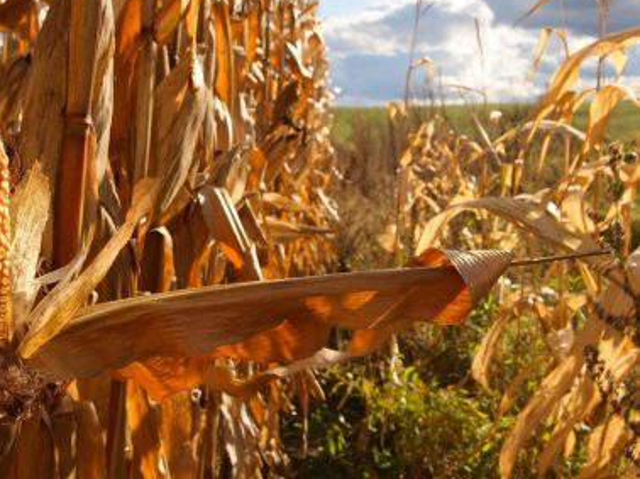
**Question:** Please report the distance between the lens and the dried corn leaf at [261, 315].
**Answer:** 937 millimeters

